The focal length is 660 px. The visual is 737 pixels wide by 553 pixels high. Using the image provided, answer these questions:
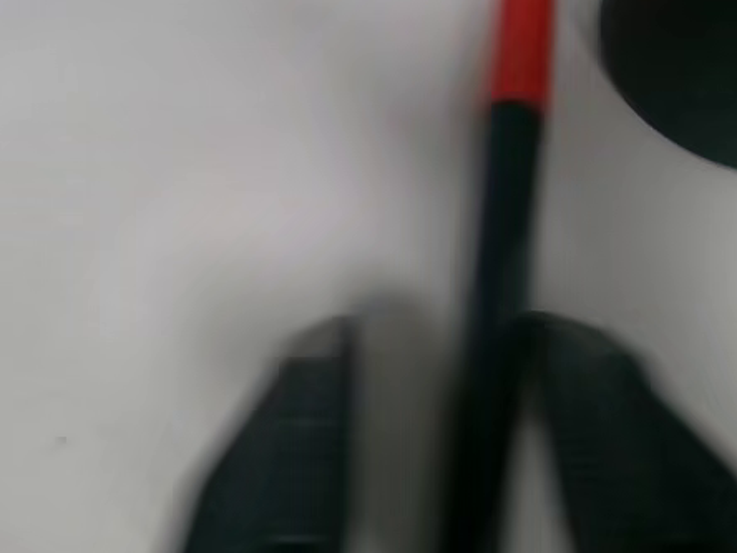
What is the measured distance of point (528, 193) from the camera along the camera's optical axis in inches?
4.24

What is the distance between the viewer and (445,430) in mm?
99

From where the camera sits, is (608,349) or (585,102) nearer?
(608,349)

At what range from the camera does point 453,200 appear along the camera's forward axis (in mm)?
109

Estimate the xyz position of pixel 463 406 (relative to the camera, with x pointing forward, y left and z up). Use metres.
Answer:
(0.098, -0.014, -0.020)

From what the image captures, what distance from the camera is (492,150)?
0.364 feet

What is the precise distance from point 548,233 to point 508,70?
31 millimetres

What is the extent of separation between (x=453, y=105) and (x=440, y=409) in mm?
53

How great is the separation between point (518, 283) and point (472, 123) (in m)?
0.030

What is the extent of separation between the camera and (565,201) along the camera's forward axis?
10.8 centimetres

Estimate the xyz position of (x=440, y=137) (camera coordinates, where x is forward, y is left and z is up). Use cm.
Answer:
(11.3, -1.2, 2.4)

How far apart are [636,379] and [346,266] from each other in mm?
48

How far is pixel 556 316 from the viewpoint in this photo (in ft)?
0.320

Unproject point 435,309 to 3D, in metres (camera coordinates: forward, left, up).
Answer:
(0.102, -0.011, -0.005)

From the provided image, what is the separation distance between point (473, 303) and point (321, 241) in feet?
0.088

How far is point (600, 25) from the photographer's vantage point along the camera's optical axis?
11.6 cm

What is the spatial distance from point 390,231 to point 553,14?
0.050 m

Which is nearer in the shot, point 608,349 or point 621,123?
point 608,349

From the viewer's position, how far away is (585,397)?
0.076 metres

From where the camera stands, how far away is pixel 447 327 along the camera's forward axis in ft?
0.333
